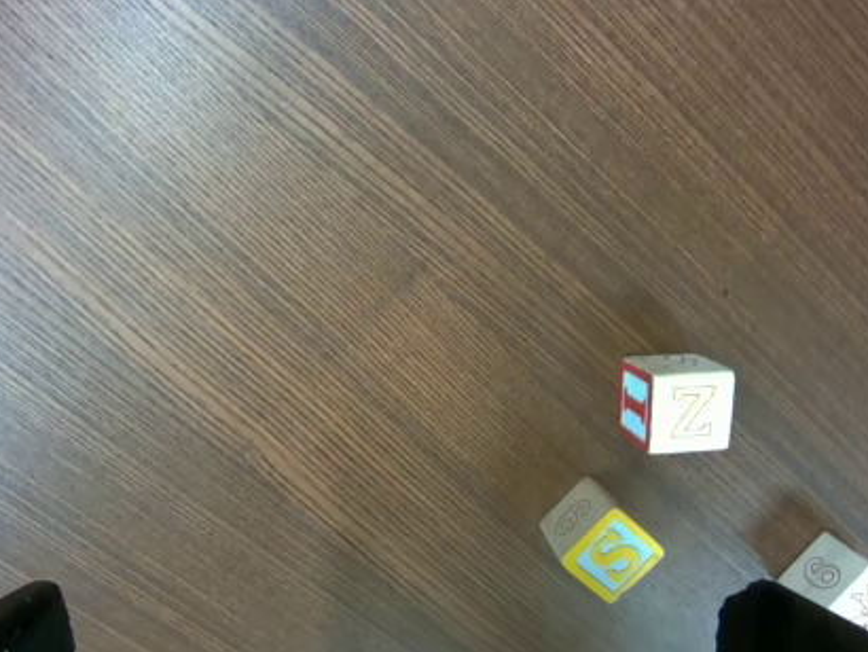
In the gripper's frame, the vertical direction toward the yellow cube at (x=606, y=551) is down.
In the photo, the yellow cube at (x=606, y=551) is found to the right of the gripper.
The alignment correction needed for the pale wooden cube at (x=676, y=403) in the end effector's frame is 95 millimeters right and 43 millimeters down.
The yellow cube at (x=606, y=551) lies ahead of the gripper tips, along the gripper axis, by 129 millimeters.
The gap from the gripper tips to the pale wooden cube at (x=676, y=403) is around 177 millimeters.
